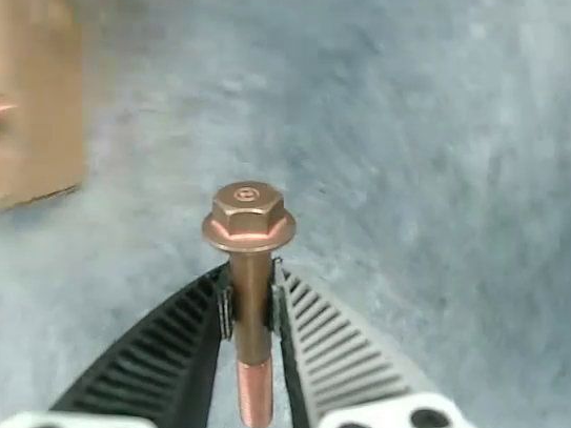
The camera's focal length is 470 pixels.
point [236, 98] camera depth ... 18 centimetres.
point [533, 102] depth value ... 16 centimetres.
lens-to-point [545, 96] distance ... 16 centimetres.
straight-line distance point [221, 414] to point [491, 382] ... 12 centimetres.
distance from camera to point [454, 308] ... 19 centimetres.
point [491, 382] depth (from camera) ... 19 centimetres.
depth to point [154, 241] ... 20 centimetres.
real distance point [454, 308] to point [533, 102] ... 8 centimetres.
